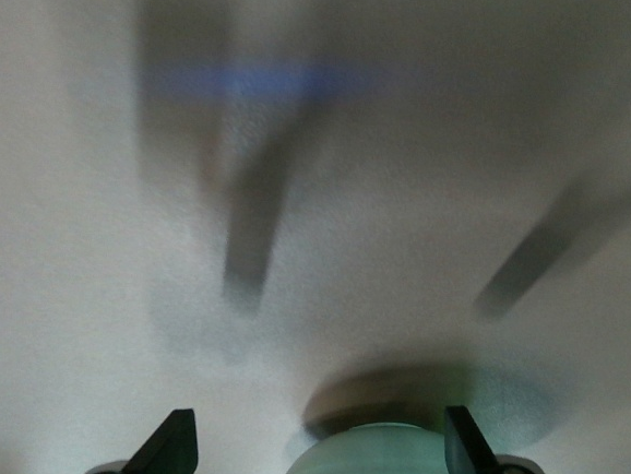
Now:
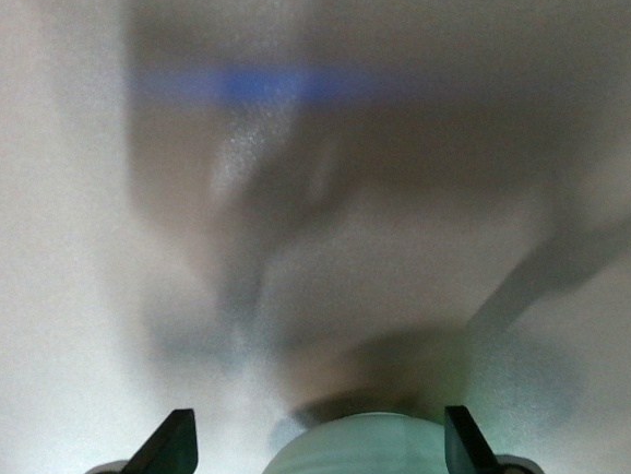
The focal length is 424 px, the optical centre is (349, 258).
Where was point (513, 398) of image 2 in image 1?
[508, 403]
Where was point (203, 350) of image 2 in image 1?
[223, 365]
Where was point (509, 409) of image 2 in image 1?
[504, 414]
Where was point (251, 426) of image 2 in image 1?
[264, 434]
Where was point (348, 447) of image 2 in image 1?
[358, 452]
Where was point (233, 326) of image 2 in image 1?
[251, 343]
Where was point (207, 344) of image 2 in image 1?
[227, 360]
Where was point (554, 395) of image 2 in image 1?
[545, 401]
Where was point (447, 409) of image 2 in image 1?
on the gripper
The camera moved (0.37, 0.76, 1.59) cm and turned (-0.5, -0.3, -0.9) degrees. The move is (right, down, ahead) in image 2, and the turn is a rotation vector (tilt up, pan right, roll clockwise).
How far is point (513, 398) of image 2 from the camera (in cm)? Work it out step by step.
Match in image 1: (508, 403)
Lens distortion: small
Without the rotation = (508, 403) rotated by (0.5, 0.3, 0.9) degrees = (508, 402)
Disparity in x = 508 - 513 = -5 px, too small to triangulate
Depth ≈ 19.3 cm
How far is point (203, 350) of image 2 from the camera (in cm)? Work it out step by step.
Match in image 1: (223, 365)
Lens distortion: small
Without the rotation = (223, 365) rotated by (0.5, 0.3, 0.9) degrees = (224, 359)
Disparity in x = 224 - 203 = 21 px
Pixels from centre = 224 - 349 = -125 px
Depth = (focal length * move right - pixels from centre * move ahead) / disparity = (424 * 0.37 - (-125) * 1.59) / 21 = (156.88 - (-198.75)) / 21 = 355.63 / 21 = 16.9 cm
